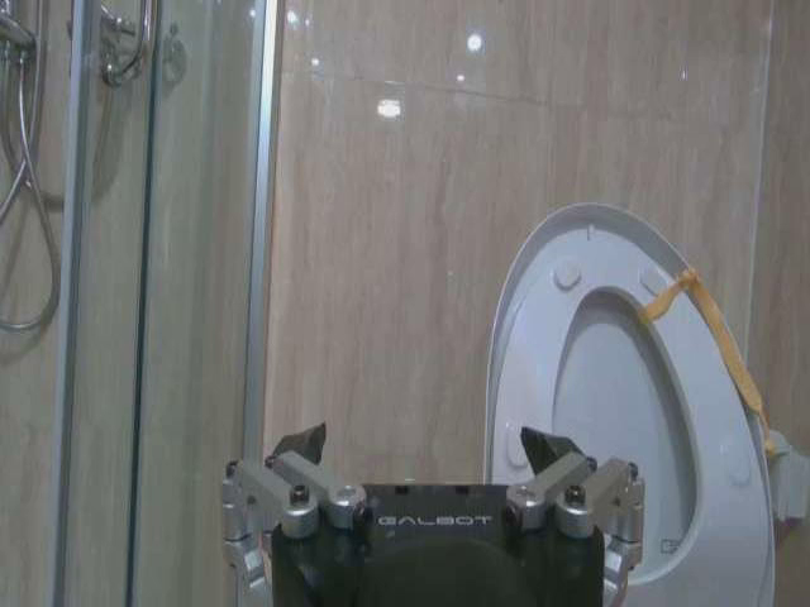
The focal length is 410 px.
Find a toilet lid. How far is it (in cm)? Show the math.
Location: (642, 395)
Edge pixels: (487, 405), (741, 405)
Size in pixels = 741 - 487 = 254 px
Real size ~ 35.4 cm
Distance = focal length * real size / size in pixels = 410 * 35.4 / 254 = 57.1 cm
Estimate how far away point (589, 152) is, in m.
0.890
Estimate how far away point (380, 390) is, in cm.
83.9
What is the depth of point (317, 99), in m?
0.862
